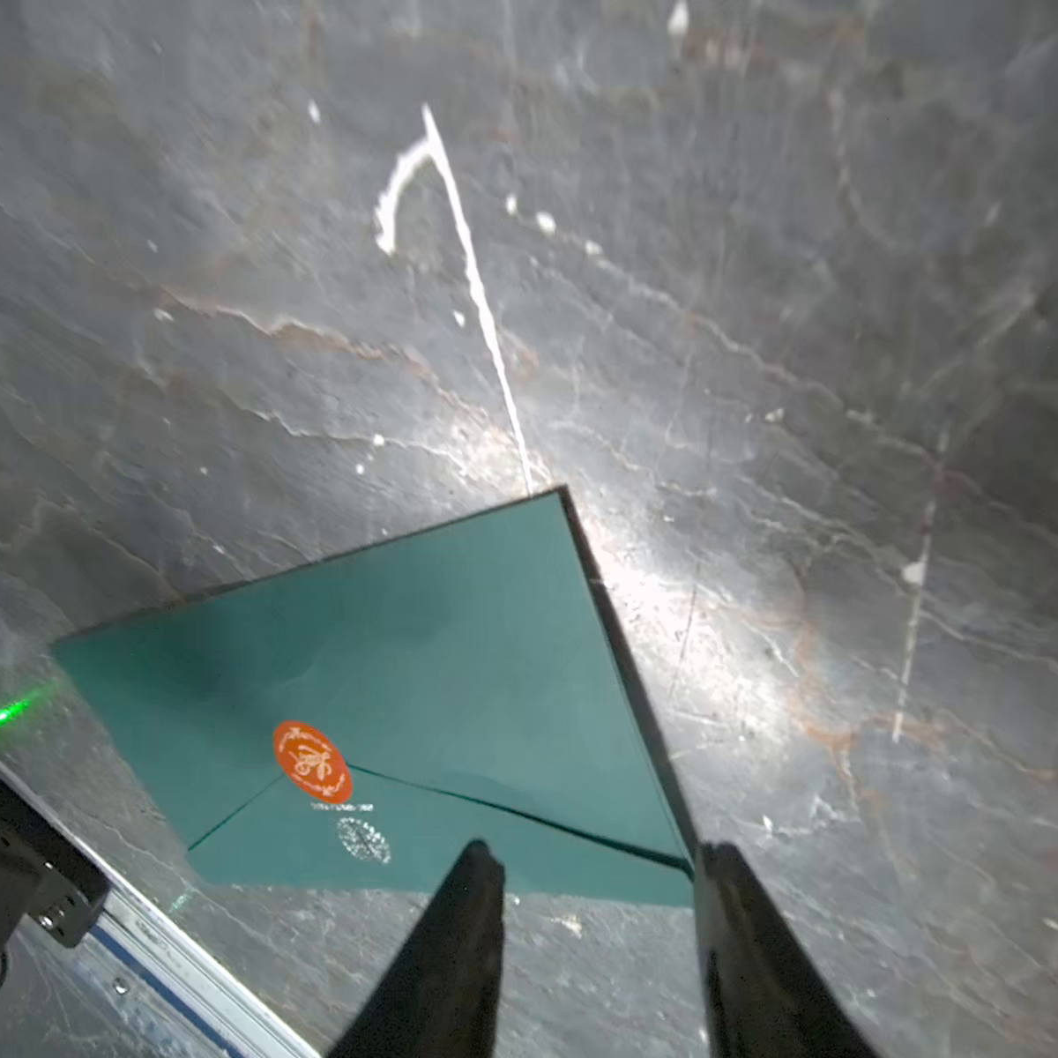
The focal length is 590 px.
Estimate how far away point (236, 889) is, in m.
0.237
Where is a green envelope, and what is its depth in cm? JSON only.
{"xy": [394, 703], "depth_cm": 16.4}
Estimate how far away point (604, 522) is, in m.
0.123
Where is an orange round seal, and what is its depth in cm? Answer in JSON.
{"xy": [312, 762], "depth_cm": 18.7}
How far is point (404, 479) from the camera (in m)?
0.135
